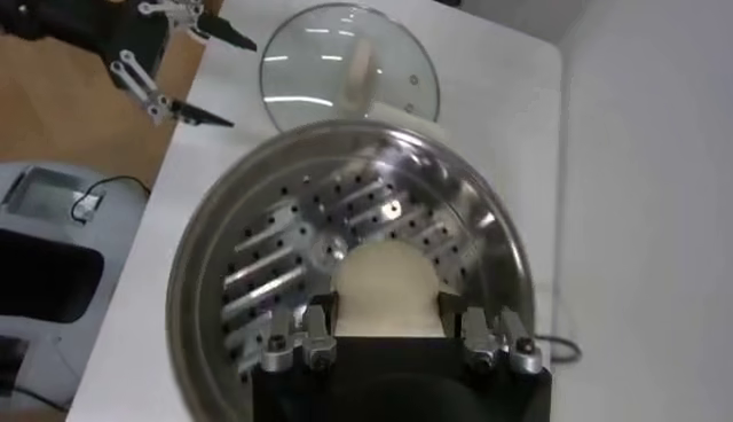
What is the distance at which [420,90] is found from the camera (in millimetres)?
599

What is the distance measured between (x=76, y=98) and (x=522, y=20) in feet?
4.360

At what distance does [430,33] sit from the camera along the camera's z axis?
634mm

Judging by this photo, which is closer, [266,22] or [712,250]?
[712,250]

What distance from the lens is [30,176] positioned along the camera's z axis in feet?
3.099

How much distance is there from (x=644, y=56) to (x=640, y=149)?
13.9 centimetres

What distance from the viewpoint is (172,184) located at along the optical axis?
0.495m

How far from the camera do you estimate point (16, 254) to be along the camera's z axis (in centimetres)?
74.6

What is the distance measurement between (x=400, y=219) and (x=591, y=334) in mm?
327

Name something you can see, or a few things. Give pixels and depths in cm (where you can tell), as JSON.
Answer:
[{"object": "baozi", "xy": [385, 286]}, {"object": "perforated tray", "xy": [269, 258], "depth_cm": 34.2}]

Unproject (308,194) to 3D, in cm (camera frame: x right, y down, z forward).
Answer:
(-5.9, -1.7, 35.5)

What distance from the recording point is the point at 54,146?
3.689ft

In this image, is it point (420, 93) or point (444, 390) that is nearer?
point (444, 390)

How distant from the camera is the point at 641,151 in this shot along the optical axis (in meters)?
0.483

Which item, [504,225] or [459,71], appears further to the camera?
[459,71]

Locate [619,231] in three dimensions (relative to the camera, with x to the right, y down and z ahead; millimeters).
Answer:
(326, 24, 488)

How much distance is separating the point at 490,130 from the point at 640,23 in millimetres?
248

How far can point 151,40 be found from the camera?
34.7 cm
